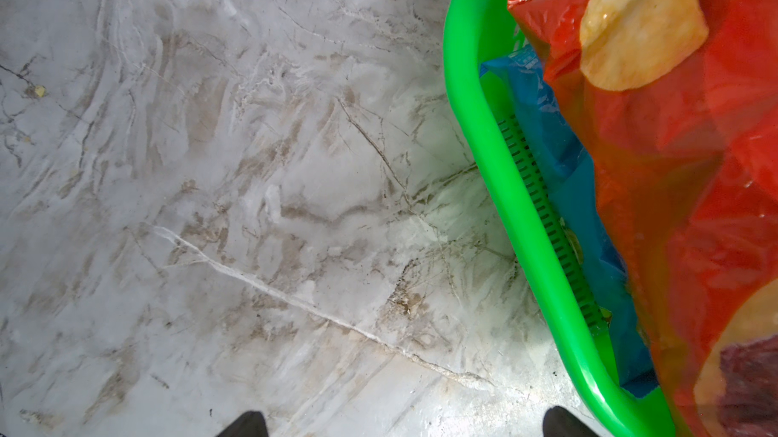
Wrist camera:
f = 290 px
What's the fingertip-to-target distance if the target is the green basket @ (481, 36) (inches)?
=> About 6.8 in.
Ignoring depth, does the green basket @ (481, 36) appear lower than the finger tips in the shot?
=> No.
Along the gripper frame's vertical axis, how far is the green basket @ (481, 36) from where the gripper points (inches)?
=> 4.6 in up.
